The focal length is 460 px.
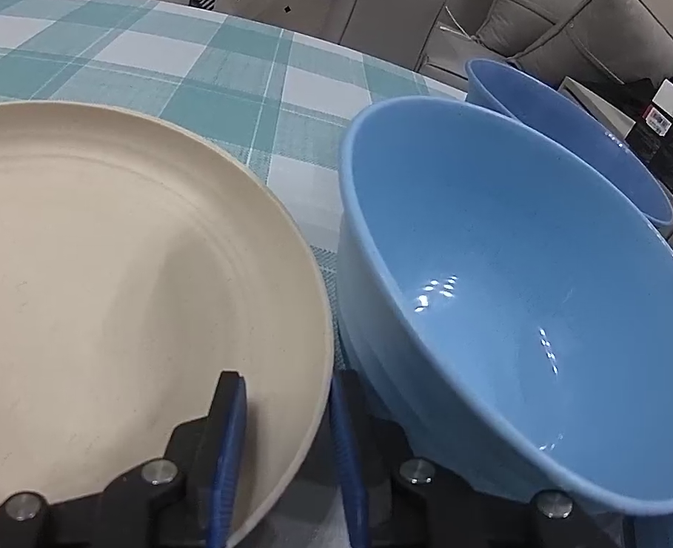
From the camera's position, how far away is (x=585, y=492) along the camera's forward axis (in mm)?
71

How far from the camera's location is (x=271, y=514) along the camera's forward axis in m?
0.131

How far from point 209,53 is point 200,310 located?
0.930 feet

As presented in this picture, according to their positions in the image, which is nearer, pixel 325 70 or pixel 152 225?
pixel 152 225

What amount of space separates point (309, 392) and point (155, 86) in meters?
0.256

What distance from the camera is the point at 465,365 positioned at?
18.9cm

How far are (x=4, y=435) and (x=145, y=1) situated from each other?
46.8 cm

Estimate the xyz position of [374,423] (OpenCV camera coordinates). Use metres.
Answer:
(0.009, 0.032, 0.094)

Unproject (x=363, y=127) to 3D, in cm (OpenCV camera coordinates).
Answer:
(0.9, -4.4, 13.4)

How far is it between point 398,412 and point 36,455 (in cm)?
10.5

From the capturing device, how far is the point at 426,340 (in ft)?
0.270

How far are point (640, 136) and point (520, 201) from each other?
1.614ft

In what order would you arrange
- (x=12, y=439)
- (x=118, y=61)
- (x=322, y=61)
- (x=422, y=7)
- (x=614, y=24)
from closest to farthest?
(x=12, y=439), (x=118, y=61), (x=322, y=61), (x=422, y=7), (x=614, y=24)

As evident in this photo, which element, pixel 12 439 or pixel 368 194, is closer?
pixel 12 439

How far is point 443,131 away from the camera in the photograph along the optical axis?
0.175 m

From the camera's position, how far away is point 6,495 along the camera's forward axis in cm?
9.4

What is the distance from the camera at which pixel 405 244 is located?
18.3cm

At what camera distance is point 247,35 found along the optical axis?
40.0cm

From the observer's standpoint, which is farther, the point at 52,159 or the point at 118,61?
the point at 118,61

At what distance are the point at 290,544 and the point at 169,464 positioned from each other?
76mm

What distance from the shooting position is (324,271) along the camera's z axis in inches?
8.39

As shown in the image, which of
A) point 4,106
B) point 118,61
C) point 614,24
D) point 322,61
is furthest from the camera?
point 614,24

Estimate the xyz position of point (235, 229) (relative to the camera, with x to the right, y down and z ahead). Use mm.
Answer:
(-39, -17, 175)
